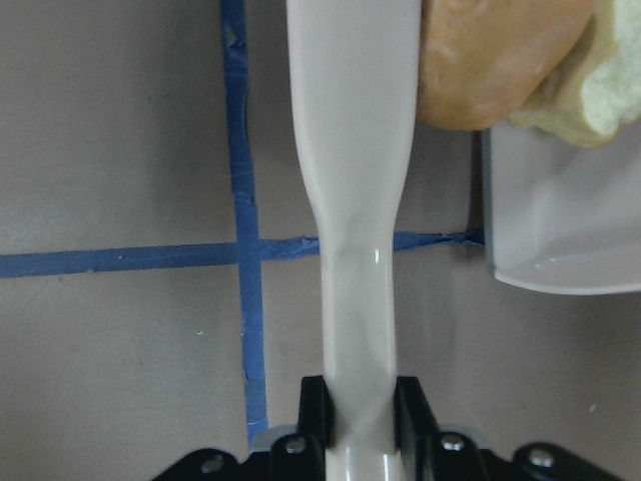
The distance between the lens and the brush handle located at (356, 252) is 14.5 cm.
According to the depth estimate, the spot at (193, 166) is 20.4 cm from the camera.
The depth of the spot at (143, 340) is 21.5 cm.
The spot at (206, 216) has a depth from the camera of 20.8 cm.
